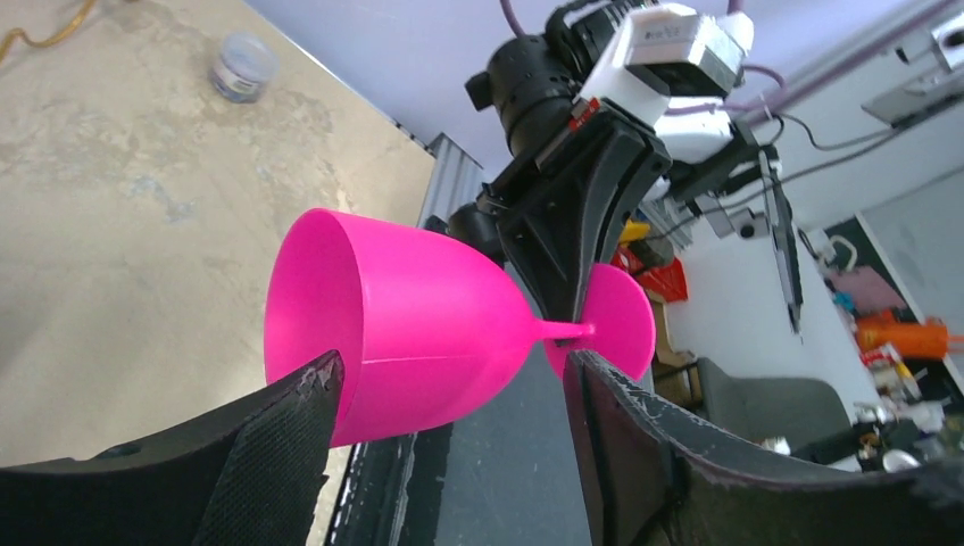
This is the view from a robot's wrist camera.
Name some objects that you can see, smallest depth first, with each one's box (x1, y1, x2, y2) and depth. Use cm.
small clear plastic container: [210, 32, 280, 102], 54.7 cm
gray chair: [696, 358, 850, 449], 208.1 cm
orange bottle: [856, 318, 964, 359], 213.5 cm
cardboard box: [647, 291, 693, 367], 261.1 cm

